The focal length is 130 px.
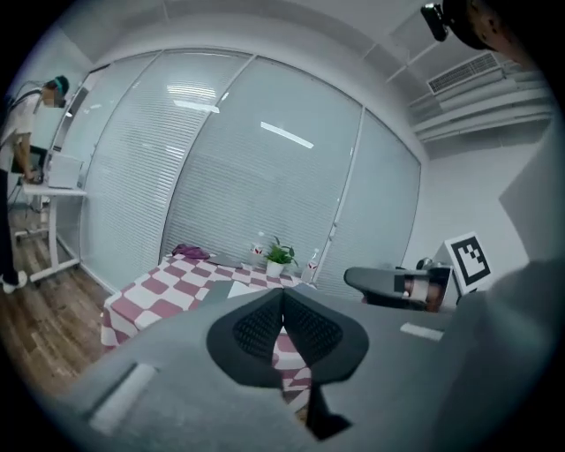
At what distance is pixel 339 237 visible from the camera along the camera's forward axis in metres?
0.954

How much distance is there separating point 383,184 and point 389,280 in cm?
129.6

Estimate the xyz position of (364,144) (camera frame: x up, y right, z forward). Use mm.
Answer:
(689, 712, 949)

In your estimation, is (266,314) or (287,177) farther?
(287,177)

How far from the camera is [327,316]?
62mm

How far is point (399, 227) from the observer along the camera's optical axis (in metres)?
1.127

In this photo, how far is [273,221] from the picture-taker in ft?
2.748

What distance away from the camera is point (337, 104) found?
871 mm

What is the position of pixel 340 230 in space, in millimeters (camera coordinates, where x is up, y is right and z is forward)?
(-55, 437, 951)

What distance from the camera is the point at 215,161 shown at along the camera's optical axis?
2.393ft

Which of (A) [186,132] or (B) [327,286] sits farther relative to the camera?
(B) [327,286]

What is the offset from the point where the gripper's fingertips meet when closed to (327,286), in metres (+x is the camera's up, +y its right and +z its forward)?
(-0.448, 0.357, 0.862)

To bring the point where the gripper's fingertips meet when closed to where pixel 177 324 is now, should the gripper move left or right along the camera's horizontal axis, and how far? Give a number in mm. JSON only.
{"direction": "left", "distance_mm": 60}

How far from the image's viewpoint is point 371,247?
1.048m

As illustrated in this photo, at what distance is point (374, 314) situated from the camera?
0.055 metres

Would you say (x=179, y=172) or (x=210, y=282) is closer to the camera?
(x=210, y=282)

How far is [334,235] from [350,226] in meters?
0.176

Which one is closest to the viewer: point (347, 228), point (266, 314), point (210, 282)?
point (266, 314)

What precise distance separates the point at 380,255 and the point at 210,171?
156.4cm

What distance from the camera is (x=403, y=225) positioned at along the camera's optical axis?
1.139 meters

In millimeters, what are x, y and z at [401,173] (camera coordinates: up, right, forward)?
(533, 1264, 1085)

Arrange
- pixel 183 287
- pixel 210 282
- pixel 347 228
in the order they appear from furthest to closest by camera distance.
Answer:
pixel 347 228
pixel 210 282
pixel 183 287

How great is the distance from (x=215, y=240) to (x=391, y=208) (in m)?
1.518

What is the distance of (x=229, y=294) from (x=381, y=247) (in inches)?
51.64

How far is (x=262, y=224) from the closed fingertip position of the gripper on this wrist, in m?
0.728

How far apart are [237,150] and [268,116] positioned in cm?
33.8

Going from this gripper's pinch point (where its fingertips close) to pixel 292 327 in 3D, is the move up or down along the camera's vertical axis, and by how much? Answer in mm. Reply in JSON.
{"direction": "down", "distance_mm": 28}
